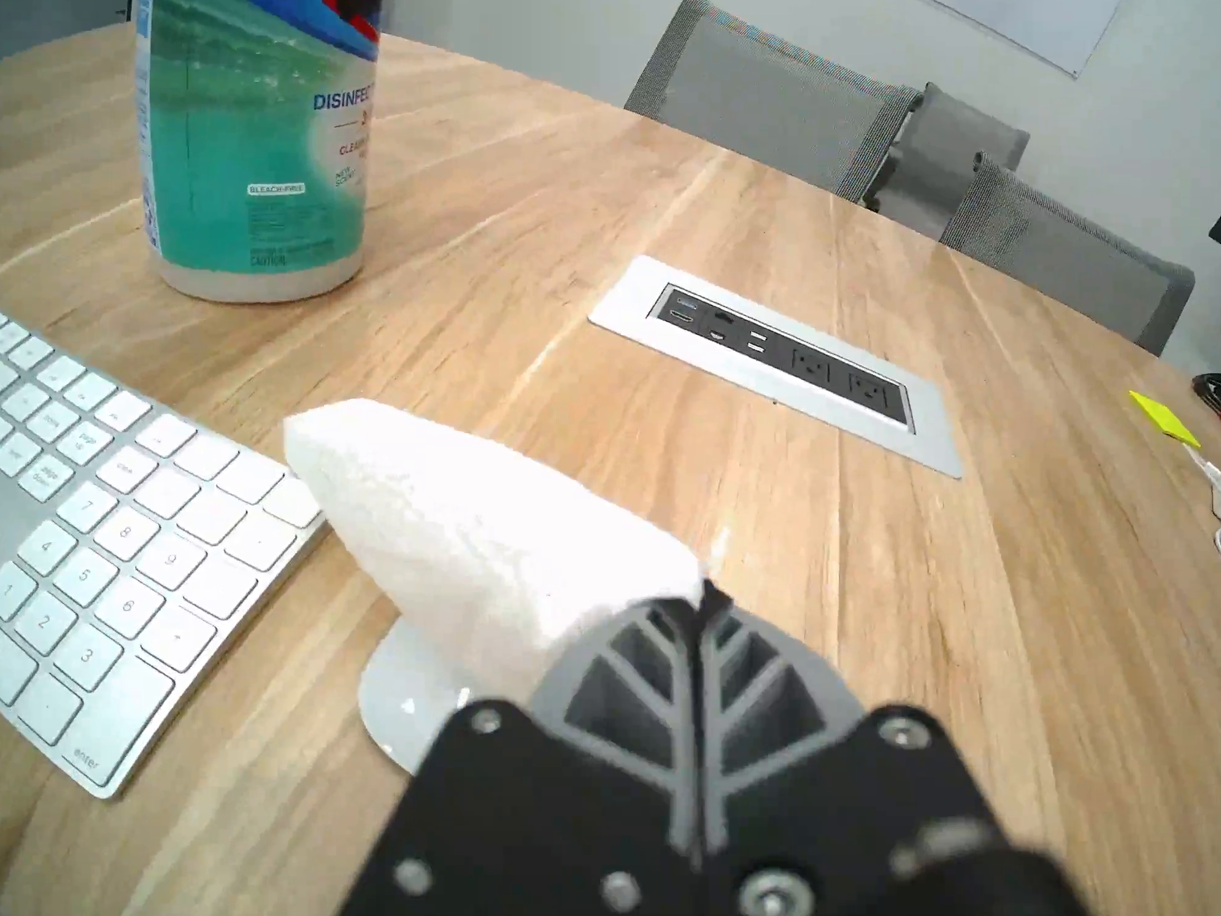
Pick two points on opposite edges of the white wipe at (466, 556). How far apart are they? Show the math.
Real size ≈ 4.8 cm
Edges: (423, 634), (523, 455)
Size in pixels = sqrt((523 - 423)^2 + (634 - 455)^2) = 205 px
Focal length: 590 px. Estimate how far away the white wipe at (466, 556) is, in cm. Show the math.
Depth = focal length * real size / size in pixels = 590 * 4.8 / 205 = 13.8 cm
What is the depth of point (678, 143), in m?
0.758
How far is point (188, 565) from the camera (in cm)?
15.4
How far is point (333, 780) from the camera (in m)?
0.137
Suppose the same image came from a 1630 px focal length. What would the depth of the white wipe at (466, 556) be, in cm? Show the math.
Depth = focal length * real size / size in pixels = 1630 * 4.8 / 205 = 38.2 cm
